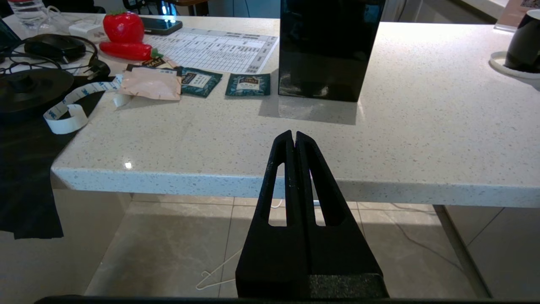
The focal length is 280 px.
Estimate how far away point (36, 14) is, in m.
0.68
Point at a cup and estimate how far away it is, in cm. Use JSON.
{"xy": [524, 49], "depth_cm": 50.3}
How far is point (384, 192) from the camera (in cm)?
32.8
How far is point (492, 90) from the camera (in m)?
0.48
